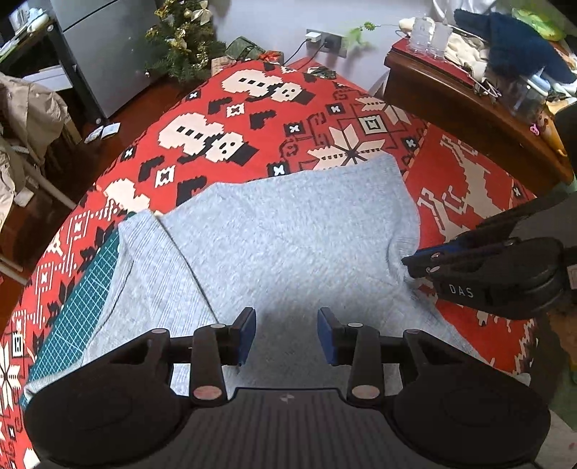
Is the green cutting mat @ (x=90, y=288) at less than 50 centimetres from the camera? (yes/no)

yes

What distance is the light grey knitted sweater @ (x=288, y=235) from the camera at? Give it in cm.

23.2 centimetres

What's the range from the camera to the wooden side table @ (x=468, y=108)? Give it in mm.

393 millimetres

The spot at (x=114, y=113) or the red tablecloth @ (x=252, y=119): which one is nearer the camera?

the red tablecloth @ (x=252, y=119)

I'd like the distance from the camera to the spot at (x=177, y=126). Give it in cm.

30.3 centimetres

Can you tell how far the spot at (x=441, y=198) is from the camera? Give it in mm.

251 millimetres

